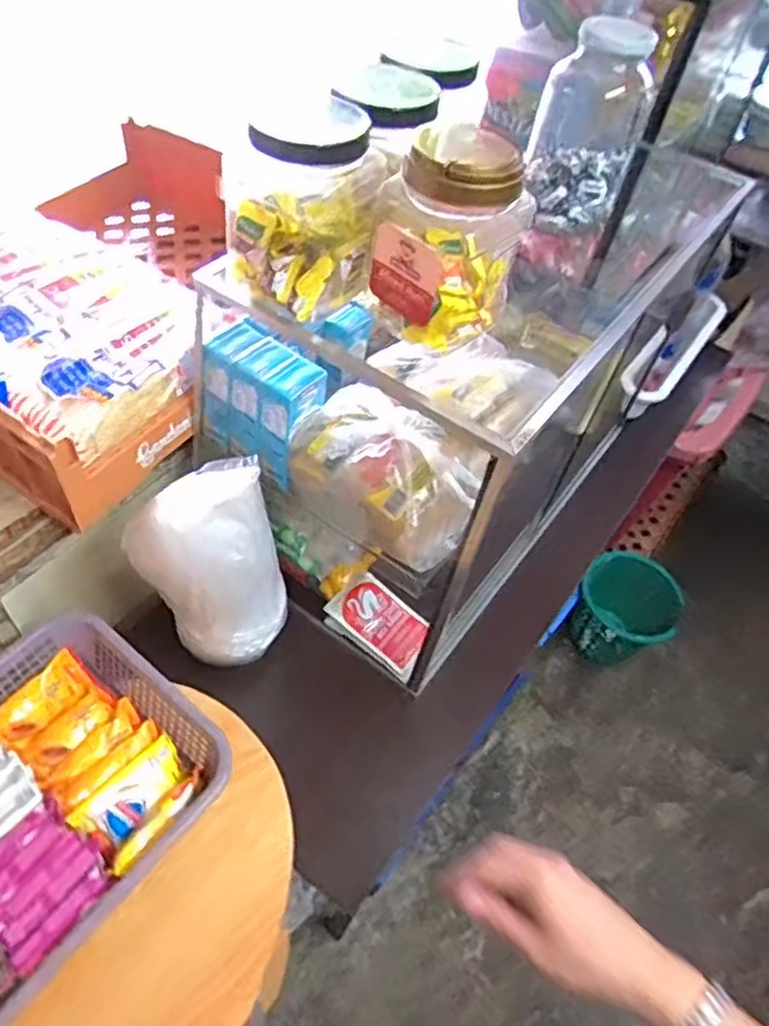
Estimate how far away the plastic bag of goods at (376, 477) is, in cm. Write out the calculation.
Endpoints: (295, 426), (467, 525)
True size ≈ 19.5 cm
Size in pixels = √((467 - 295)² + (525 - 426)²) = 198 px
Focal length ≈ 700 px
Distance = focal length · true size / size in pixels = 700 · 19.5 / 198 = 68.9 cm
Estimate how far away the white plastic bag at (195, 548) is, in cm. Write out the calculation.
Endpoints: (188, 473), (229, 667)
True size ≈ 19.8 cm
Size in pixels = √((229 - 188)² + (667 - 473)²) = 198 px
Distance = focal length · true size / size in pixels = 700 · 19.8 / 198 = 70.0 cm
